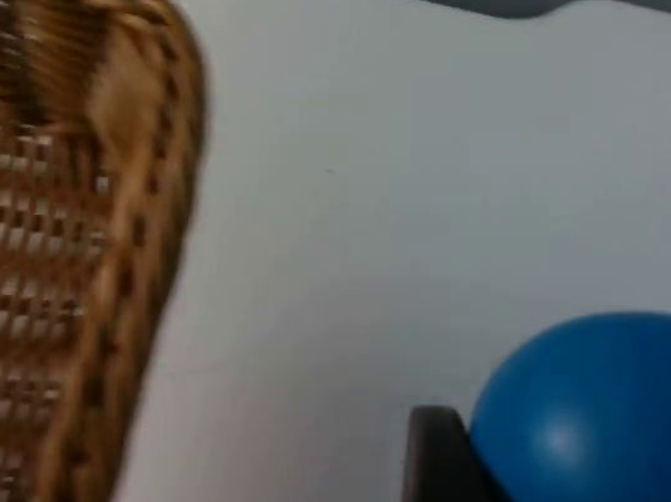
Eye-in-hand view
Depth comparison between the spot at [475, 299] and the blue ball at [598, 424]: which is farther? spot at [475, 299]
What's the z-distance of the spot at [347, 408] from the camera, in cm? 35.8
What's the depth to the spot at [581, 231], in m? 0.389
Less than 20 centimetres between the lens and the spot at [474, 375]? No.
